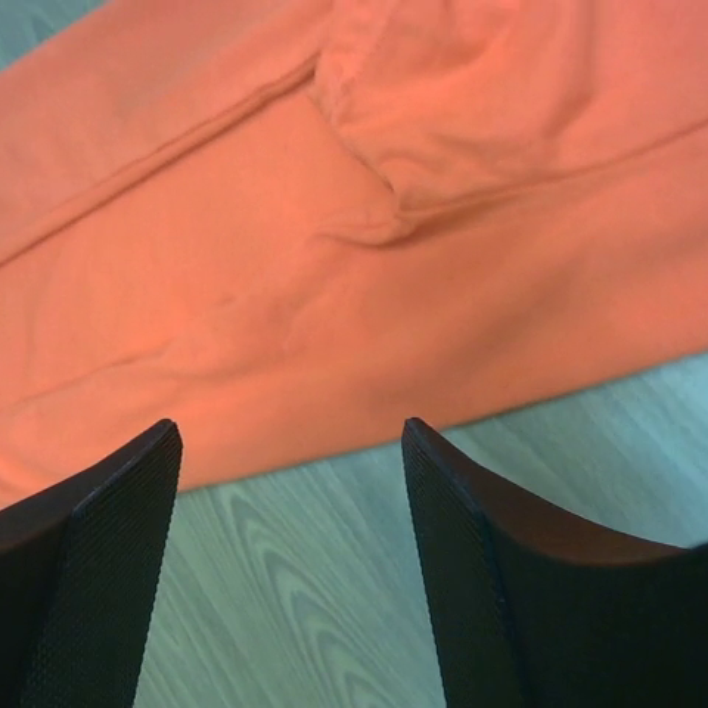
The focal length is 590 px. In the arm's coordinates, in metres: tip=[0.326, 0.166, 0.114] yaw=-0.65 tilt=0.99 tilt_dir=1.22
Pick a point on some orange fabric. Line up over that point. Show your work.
Orange fabric: pixel (508, 205)
Spot straight below the gripper: (395, 414)
Error right in the picture ≈ 0.047 m
Error up in the picture ≈ 0.075 m
Picture right, in the arm's axes = (cos(yaw), sin(yaw)) = (cos(-0.65), sin(-0.65)) = (0.796, -0.605)
Picture up, in the arm's axes = (-sin(yaw), cos(yaw)) = (0.605, 0.796)
Move = error right × picture right + error up × picture up = 0.047 × (0.796, -0.605) + 0.075 × (0.605, 0.796) = (0.083, 0.031) m
Target = tip + move = (0.326, 0.166) + (0.083, 0.031) = (0.409, 0.197) m
Distance to move = √(0.083² + 0.031²) = 0.089 m
Lined up before moving (within 0.02 m)? 0.089 ≥ 0.02, so no
